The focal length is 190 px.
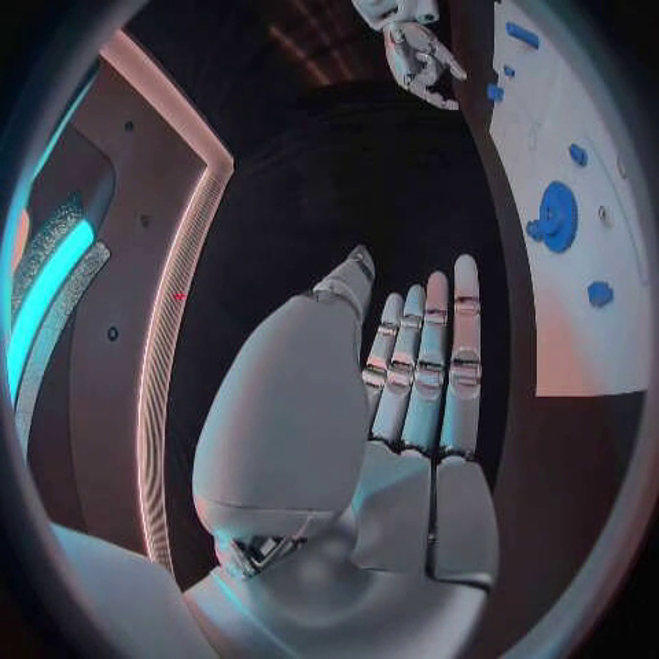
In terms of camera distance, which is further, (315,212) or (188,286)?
(188,286)

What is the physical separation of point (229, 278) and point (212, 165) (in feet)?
3.768

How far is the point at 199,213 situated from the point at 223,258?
2.073 feet

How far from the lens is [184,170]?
100.3cm

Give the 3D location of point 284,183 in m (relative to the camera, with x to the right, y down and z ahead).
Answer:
(-0.281, -0.696, 0.951)

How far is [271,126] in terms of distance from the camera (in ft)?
3.741

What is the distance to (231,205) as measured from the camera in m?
1.199

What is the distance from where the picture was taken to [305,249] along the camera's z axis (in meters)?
0.758

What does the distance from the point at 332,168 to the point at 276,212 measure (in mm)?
352

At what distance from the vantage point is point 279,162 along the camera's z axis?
3.448 ft

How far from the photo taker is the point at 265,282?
0.814 meters

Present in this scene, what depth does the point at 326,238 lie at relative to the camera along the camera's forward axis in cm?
72.3

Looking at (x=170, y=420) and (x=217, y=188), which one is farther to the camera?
(x=217, y=188)

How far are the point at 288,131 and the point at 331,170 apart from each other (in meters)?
0.790

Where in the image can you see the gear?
[556,216]

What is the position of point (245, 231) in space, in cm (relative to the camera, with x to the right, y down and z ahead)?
(-53.0, -48.2, 100.0)

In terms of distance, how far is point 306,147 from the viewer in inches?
37.81
